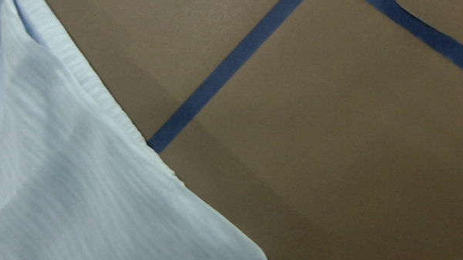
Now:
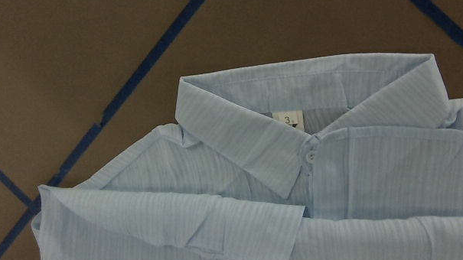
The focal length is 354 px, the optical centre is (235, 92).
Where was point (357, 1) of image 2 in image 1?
[446, 127]
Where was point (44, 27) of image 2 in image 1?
out of view
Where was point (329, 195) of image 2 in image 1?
out of view
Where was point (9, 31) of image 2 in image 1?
out of view
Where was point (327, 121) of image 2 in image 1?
out of view
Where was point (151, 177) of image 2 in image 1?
out of view
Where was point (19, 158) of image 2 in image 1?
out of view
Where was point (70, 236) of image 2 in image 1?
out of view
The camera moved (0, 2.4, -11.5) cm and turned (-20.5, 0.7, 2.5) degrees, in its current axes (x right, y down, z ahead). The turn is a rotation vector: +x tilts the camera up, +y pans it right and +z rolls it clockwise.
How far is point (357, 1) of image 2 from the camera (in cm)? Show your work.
Match in image 1: (446, 127)
Lens distortion: small
Without the rotation = (446, 127) rotated by (20.5, -0.7, -2.5) degrees = (446, -11)
Parallax in x = 446 − 357 = 89 px
Pixels from centre = 446 − 235 = 211 px
Depth = (focal length × move right − pixels from centre × move ahead) / parallax = (354 × 0 − 211 × (-11.5)) / 89 = (0 − (-2426.5)) / 89 = 2426.5 / 89 = 27.3 cm
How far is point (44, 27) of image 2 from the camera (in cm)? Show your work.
Match in image 1: out of view, so can't triangulate
Estimated depth ≈ 33.0 cm
